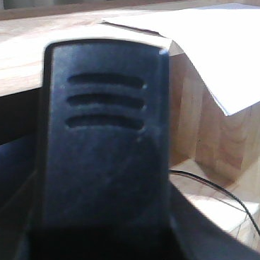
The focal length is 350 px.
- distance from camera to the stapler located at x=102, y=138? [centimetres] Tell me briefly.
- Approximately 8.4 cm.
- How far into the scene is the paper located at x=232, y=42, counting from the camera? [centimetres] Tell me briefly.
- 39.0 cm or so.
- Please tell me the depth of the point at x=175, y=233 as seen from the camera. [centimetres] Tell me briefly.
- I'd say 7.8 cm.
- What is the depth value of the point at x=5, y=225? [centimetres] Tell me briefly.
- Maybe 7.6 cm.
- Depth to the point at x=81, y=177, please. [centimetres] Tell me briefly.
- About 8.1 cm.
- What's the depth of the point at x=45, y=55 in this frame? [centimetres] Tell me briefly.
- Approximately 8.6 cm.
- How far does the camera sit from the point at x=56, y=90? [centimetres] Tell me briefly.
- Estimated at 8.4 cm.
